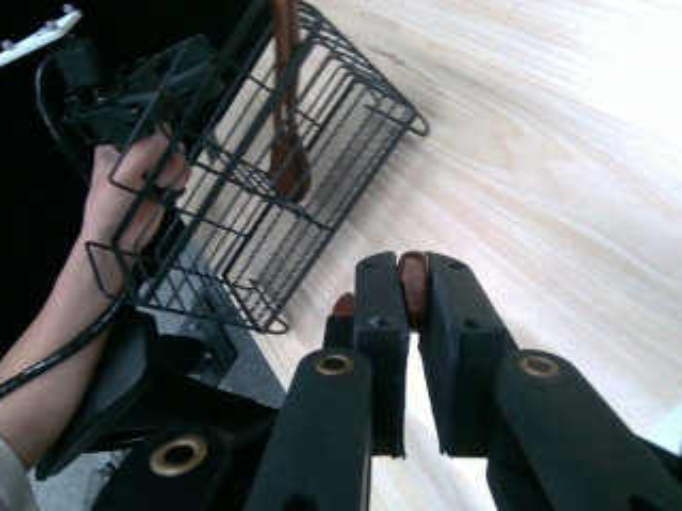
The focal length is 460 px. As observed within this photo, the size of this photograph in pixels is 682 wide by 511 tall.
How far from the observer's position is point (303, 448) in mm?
55

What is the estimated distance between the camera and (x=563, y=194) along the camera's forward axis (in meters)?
0.267

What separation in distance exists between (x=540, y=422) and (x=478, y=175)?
0.890ft

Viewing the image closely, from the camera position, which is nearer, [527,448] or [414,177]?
[527,448]

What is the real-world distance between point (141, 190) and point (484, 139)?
0.858ft

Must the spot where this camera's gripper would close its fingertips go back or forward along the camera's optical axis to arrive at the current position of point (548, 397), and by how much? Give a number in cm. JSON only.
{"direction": "back", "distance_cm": 5.1}

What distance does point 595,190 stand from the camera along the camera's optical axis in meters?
0.256

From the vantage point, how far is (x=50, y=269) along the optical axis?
3.959 ft

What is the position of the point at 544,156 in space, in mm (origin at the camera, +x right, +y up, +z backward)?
(126, 61, -281)

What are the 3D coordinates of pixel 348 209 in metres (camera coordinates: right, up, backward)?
(0.006, 0.033, -0.334)

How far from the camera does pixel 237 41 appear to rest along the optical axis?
11.96 inches

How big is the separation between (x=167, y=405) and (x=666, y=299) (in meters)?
0.514

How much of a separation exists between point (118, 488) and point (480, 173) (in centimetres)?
29.2

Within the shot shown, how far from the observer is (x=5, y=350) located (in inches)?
44.44

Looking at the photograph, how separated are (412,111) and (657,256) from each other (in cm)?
17.4

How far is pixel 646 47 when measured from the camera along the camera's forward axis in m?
0.257

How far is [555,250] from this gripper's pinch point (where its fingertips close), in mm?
186

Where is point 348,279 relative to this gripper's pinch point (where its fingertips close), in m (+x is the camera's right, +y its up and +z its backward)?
(-0.008, -0.012, -0.246)

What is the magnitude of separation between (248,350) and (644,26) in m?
1.287

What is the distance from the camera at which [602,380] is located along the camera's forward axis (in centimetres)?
23.0

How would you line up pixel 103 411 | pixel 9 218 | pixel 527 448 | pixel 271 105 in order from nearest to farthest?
pixel 527 448 → pixel 271 105 → pixel 103 411 → pixel 9 218

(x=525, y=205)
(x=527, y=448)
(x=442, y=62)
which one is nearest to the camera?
(x=527, y=448)

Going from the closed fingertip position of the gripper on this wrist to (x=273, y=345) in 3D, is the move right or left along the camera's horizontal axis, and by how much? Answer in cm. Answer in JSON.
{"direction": "left", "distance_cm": 7.0}

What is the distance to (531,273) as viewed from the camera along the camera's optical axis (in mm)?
268

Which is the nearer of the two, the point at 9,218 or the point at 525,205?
the point at 525,205

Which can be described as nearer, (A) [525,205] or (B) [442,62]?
(A) [525,205]

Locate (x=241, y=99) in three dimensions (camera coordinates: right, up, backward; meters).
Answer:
(-0.111, 0.178, -0.530)
